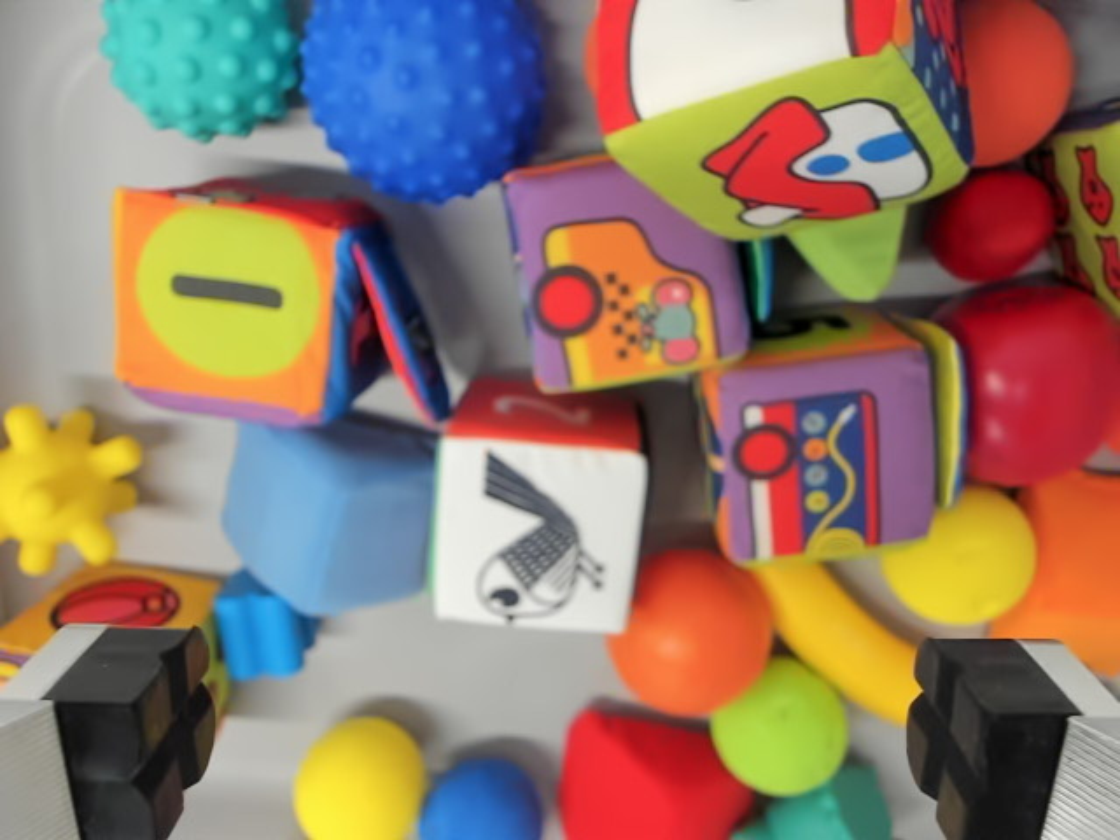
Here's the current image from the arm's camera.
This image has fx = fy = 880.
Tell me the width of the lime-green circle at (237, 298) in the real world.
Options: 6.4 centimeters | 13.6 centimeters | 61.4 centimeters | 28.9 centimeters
6.4 centimeters
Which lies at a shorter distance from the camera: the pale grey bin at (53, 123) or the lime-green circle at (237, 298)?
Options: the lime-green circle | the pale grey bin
the lime-green circle
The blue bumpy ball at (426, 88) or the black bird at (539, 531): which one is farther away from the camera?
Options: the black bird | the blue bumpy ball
the black bird
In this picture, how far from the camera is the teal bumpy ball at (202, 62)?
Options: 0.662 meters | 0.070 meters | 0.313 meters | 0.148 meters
0.313 meters
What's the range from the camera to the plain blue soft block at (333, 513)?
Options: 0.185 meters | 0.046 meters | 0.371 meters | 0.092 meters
0.371 meters
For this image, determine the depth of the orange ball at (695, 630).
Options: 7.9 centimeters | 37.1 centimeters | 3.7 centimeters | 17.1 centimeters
37.1 centimeters
